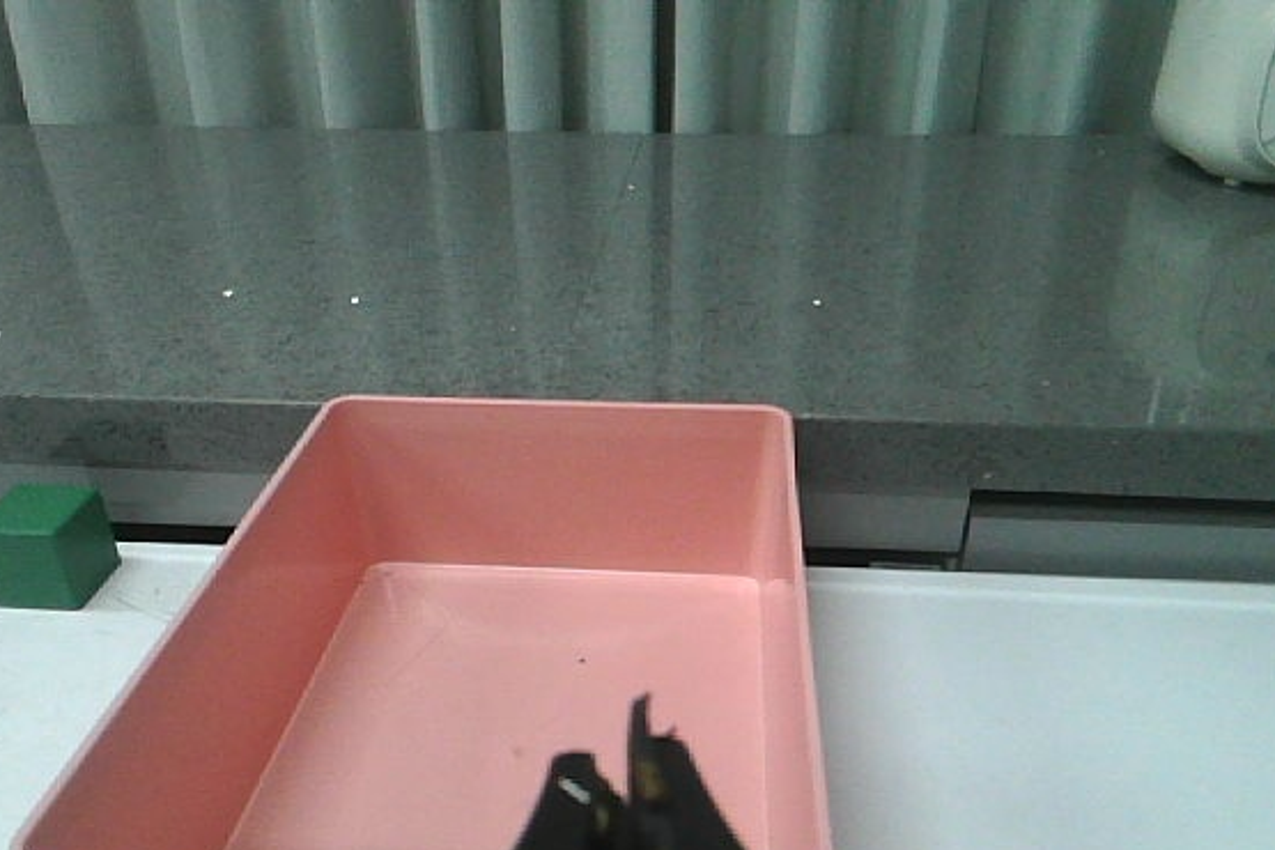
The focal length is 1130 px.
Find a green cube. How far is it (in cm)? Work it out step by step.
Pixel: (42, 545)
Edge pixels: (43, 485), (43, 607)
Size in the image = 607 − 485 = 122 px
True size ≈ 6.6 cm
Distance = focal length × true size / size in the image = 1130 × 6.6 / 122 = 61.1 cm
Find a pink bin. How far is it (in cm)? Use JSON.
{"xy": [290, 692], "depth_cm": 52.1}
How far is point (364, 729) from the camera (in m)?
0.52
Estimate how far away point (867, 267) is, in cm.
77.7
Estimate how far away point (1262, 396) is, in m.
0.59
